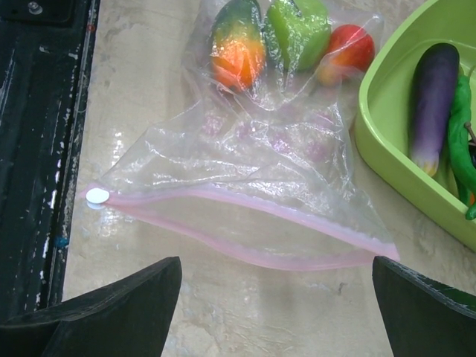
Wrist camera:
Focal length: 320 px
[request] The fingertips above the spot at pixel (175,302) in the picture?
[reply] yes
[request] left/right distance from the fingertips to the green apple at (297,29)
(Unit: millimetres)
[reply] 24 to the right
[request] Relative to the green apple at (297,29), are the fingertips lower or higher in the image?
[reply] lower
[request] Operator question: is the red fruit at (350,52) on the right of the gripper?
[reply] yes
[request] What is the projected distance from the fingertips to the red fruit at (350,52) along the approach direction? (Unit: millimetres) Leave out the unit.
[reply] 279
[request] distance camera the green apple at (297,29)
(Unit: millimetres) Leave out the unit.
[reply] 345
